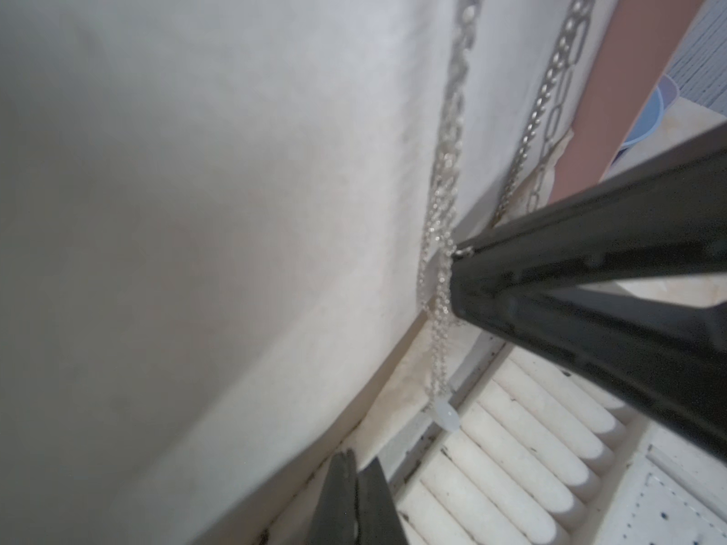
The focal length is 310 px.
The distance between the lens and the point at <450, 489> is 7 inches.
From where the picture was taken, the point at <600, 445> is about 7 inches away.
Of the point at <544, 215> and the point at <280, 86>, the camera is closer to the point at <280, 86>.
The distance from the point at <600, 445> to the point at <555, 212> is 8 inches.
Depth comparison of the point at <312, 24> and the point at <555, 212>: the farther is the point at <555, 212>.
In this image, the depth of the point at <487, 246> is roughly 3 inches.
